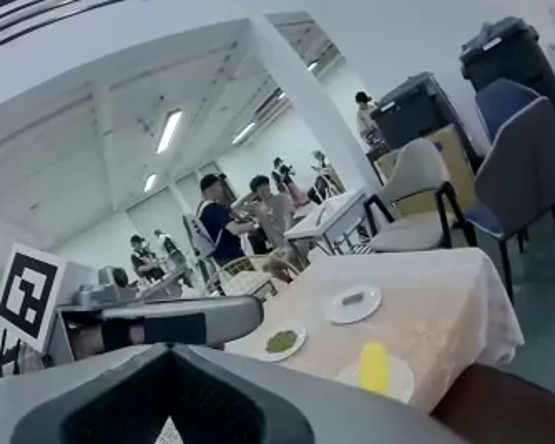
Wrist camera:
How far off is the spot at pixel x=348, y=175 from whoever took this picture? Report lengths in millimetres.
2408 mm.
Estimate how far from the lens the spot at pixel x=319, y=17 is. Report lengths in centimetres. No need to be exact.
247 cm.
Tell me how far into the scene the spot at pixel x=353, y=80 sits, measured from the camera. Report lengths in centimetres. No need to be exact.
462 cm.
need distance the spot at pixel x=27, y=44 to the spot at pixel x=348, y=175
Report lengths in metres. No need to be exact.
2.87 m.
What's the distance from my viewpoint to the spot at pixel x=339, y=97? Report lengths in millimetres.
4996 mm.
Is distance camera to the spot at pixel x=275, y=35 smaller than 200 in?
Yes.
